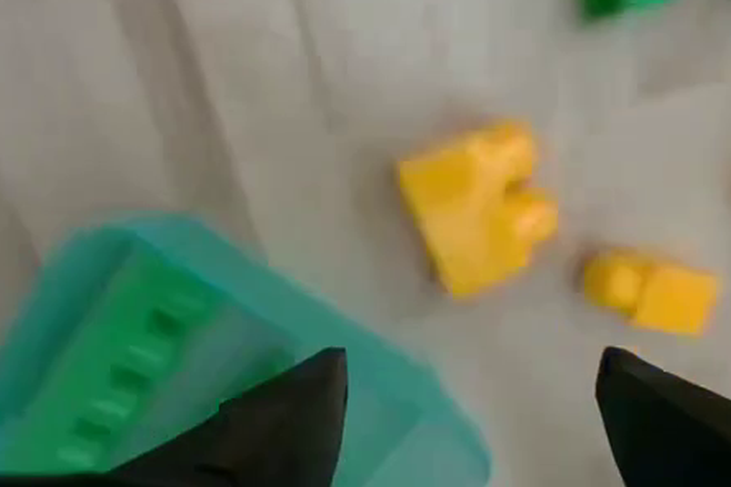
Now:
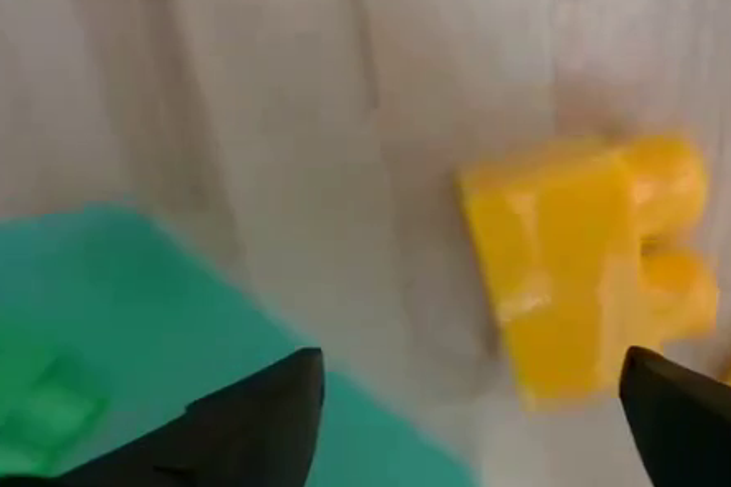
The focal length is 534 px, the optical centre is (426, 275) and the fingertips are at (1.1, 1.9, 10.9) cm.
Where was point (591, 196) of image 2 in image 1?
[474, 169]
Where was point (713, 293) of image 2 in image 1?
[554, 213]
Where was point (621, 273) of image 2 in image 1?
[498, 214]
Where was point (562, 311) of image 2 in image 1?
[471, 245]
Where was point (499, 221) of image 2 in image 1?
[432, 198]
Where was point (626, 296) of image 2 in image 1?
[503, 226]
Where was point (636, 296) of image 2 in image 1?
[509, 224]
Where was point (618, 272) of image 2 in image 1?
[496, 214]
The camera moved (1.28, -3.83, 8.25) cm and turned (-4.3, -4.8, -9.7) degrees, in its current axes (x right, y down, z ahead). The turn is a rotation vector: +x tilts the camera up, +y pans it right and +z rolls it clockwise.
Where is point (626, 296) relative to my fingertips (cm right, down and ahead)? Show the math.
In image 1: (503, 226)
Lens distortion: small
With the camera's turn undone = (503, 226) rotated by (4.3, 4.8, 9.7) degrees = (561, 202)
Parallax in y = 202 - 296 = -94 px
Pixels from centre = 202 - 275 = -73 px
Depth = (focal length · move down - pixels from centre · move ahead) / parallax = (534 · (-3.83) - (-73) · 8.25) / (-94) = (-2045.22 - (-602.25)) / (-94) = -1442.97 / (-94) = 15.4 cm
Right of the camera = (x - centre x) · depth / focal length = (626 - 426) · 15.4 / 534 = 5.8 cm
Down from the camera = (y - centre y) · depth / focal length = (296 - 275) · 15.4 / 534 = 0.6 cm
From the fingertips = (right, down, depth) - fingertips = (5.8, 0.6, 15.4) - (1.1, 1.9, 10.9) = (4.7, -1.3, 4.5) cm
Between the fingers? no
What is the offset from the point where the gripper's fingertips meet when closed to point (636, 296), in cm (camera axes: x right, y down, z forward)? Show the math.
In image 1: (509, 224)
Lens distortion: small
With the camera's turn undone = (509, 224) rotated by (4.3, 4.8, 9.7) degrees = (567, 201)
Parallax in y = 201 - 296 = -95 px
Pixels from centre = 201 - 275 = -74 px
Depth = (focal length · move down - pixels from centre · move ahead) / parallax = (534 · (-3.83) - (-74) · 8.25) / (-95) = (-2045.22 - (-610.5)) / (-95) = -1434.72 / (-95) = 15.1 cm
Right of the camera = (x - centre x) · depth / focal length = (636 - 426) · 15.1 / 534 = 5.9 cm
Down from the camera = (y - centre y) · depth / focal length = (296 - 275) · 15.1 / 534 = 0.6 cm
From the fingertips = (right, down, depth) - fingertips = (5.9, 0.6, 15.1) - (1.1, 1.9, 10.9) = (4.8, -1.3, 4.2) cm
Between the fingers? no
